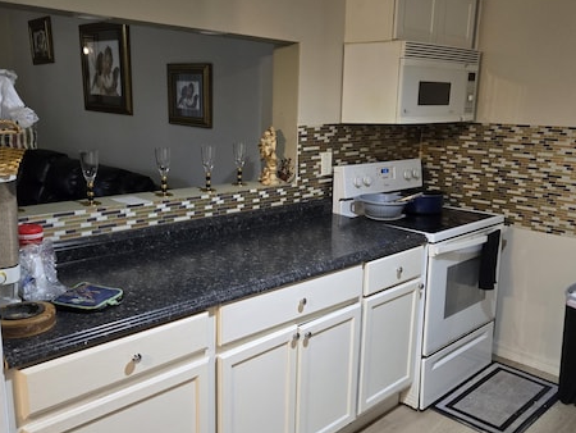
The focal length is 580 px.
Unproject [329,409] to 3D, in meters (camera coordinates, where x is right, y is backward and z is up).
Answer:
(0.17, -2.34, -0.78)

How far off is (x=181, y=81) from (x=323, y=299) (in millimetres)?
2006

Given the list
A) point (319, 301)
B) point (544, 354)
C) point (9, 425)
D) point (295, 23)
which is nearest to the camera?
point (9, 425)

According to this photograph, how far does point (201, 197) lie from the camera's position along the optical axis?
2482mm

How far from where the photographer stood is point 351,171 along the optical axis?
117 inches

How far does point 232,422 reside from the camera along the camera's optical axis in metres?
1.95

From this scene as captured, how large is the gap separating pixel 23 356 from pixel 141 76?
2.94 metres

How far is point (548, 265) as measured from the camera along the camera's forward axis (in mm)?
3111

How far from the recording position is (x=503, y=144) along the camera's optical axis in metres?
3.19

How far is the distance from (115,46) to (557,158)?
300 centimetres

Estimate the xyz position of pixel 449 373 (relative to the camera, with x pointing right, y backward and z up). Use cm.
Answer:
(82, -292, -80)

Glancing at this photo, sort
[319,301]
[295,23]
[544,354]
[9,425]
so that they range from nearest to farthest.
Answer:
[9,425] → [319,301] → [295,23] → [544,354]

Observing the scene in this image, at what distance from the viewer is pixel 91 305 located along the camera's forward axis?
5.34 ft

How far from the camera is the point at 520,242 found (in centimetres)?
319

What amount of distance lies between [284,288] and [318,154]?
1076 millimetres

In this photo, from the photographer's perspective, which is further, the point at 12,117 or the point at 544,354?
the point at 544,354

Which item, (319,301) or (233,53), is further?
(233,53)

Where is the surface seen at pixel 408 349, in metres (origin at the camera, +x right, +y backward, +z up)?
(0.56, -2.68, -0.62)

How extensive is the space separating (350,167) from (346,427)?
4.15 ft

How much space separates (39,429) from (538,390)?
2521 millimetres

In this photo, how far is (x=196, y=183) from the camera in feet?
12.0

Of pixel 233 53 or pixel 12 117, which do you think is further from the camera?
pixel 233 53

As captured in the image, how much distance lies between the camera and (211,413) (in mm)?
1860
